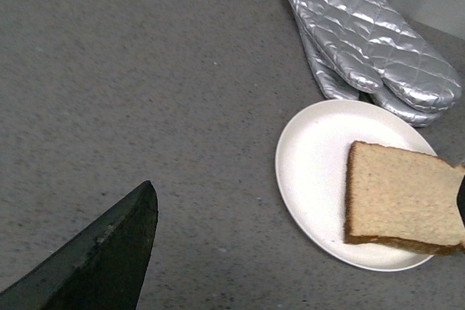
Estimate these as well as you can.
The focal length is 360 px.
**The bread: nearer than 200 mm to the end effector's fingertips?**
no

